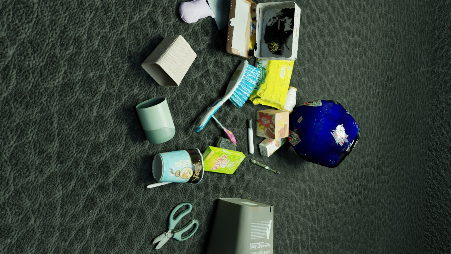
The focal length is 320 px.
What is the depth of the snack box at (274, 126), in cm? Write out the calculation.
Edges: (256, 124), (288, 124)
Real span across the line of sight: about 11.8 cm
Span in pixels = 288 - 256 = 32 px
Distance = focal length * real span / span in pixels = 320 * 11.8 / 32 = 118.0 cm
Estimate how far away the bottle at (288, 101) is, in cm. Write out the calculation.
Edges: (295, 87), (286, 110)
Real span across the line of sight: about 9.6 cm
Span in pixels = sqrt((295 - 286)^2 + (110 - 87)^2) = 25 px
Distance = focal length * real span / span in pixels = 320 * 9.6 / 25 = 122.9 cm
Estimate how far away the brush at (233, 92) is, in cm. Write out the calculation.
Edges: (247, 61), (197, 132)
Real span across the line of sight: about 28.0 cm
Span in pixels = sqrt((247 - 197)^2 + (132 - 61)^2) = 87 px
Distance = focal length * real span / span in pixels = 320 * 28.0 / 87 = 103.0 cm
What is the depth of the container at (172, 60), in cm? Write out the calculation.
Edges: (188, 43), (155, 80)
Real span across the line of sight: about 13.5 cm
Span in pixels = sqrt((188 - 155)^2 + (80 - 43)^2) = 50 px
Distance = focal length * real span / span in pixels = 320 * 13.5 / 50 = 86.4 cm
